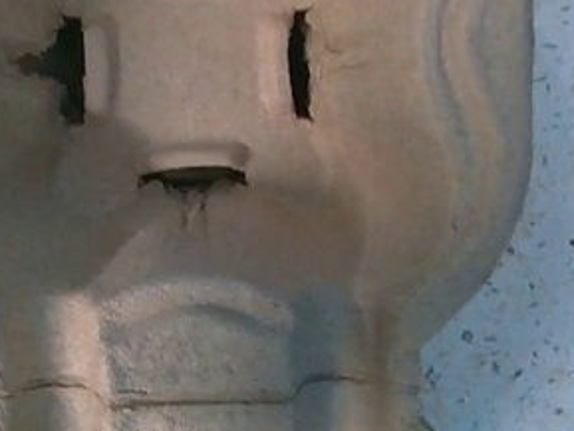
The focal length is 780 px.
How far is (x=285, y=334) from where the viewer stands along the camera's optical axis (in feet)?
0.357

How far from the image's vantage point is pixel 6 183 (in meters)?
0.120

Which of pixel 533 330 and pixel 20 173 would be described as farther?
pixel 533 330

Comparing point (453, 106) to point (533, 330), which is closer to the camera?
point (453, 106)

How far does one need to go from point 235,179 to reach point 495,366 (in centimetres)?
12.6

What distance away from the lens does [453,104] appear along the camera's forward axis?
0.112 m

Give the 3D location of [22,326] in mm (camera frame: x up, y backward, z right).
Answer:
(-17, -113, -39)

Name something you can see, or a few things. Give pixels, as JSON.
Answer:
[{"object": "top carrier", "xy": [197, 96]}]

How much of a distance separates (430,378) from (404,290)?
123 millimetres

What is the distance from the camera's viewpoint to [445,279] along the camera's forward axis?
0.113 m

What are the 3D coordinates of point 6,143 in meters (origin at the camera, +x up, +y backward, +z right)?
(0.011, -0.120, -0.045)

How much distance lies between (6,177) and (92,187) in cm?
1.5

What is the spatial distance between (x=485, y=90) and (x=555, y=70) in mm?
125

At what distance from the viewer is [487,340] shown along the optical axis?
9.03 inches

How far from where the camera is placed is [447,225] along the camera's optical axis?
0.113 meters

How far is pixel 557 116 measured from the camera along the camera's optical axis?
0.226 metres

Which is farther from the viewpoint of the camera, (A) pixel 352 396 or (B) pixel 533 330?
(B) pixel 533 330

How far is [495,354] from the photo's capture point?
0.754ft
